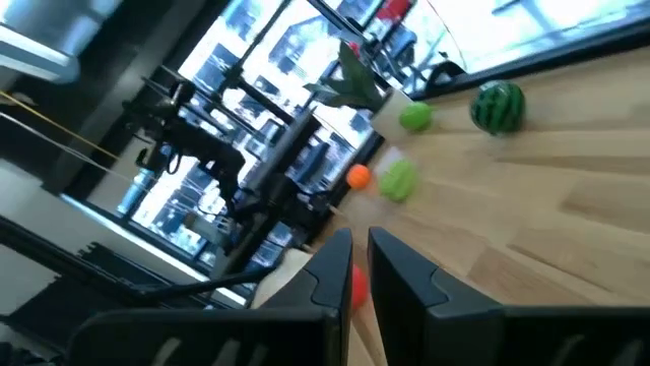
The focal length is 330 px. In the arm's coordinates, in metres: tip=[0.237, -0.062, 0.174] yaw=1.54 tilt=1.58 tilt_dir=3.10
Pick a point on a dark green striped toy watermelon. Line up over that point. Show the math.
Dark green striped toy watermelon: pixel (498, 110)
Where the gripper would land: below the image
Gap right in the image ≈ 0.124 m
Gap up in the image ≈ 0.300 m
Image right, in the arm's axes = (cos(yaw), sin(yaw)) = (cos(1.54), sin(1.54)) = (0.031, 1.000)
Image up, in the arm's axes = (-sin(yaw), cos(yaw)) = (-1.000, 0.031)
Move = gap right × image right + gap up × image up = 0.124 × (0.031, 1.000) + 0.300 × (-1.000, 0.031) = (-0.296, 0.133) m
Goal = tip + move = (0.237, -0.062) + (-0.296, 0.133) = (-0.059, 0.071) m
Length of the move = √((-0.296)² + 0.133²) = 0.325 m
Lined up to begin with (within 0.02 m)? 0.325 ≥ 0.02, so no
